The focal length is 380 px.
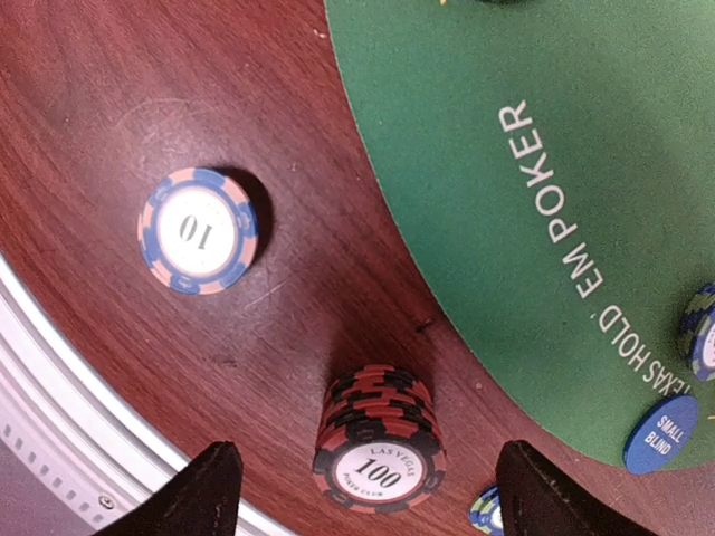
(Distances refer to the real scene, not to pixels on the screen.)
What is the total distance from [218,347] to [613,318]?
0.148 metres

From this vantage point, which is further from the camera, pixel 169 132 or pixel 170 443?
pixel 170 443

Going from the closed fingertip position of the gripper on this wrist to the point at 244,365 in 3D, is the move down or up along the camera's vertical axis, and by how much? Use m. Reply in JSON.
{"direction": "up", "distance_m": 0.018}

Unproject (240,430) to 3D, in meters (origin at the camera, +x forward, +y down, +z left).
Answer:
(0.137, 0.066, 0.049)

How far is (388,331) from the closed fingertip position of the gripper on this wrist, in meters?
0.047

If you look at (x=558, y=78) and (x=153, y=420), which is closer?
(x=558, y=78)

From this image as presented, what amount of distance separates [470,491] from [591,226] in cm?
12.3

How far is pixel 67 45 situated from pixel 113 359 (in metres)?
0.130

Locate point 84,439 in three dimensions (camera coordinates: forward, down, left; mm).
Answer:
(142, 88, 141)

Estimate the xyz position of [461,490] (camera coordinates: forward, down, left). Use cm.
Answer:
(14.5, 10.1, -4.4)

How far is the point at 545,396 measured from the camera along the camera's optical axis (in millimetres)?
129

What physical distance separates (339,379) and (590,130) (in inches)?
4.78

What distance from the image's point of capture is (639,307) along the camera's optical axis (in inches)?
4.72

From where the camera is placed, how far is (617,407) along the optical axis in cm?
13.2

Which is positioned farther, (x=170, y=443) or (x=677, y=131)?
(x=170, y=443)

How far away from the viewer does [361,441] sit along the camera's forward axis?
0.097 metres

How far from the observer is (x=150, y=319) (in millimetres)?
126

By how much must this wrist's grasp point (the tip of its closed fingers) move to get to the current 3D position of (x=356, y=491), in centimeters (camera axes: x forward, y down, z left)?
(1.0, 1.5, 0.4)

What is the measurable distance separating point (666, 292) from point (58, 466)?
31.6 cm

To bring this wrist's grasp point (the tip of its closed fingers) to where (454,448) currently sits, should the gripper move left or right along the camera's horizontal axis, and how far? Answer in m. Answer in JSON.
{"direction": "right", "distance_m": 0.035}

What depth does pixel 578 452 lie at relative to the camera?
14.0 cm

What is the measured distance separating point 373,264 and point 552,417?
97 millimetres

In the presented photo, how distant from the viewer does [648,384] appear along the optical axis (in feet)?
0.423

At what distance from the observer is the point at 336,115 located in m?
0.108

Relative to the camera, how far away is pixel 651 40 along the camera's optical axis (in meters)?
0.094
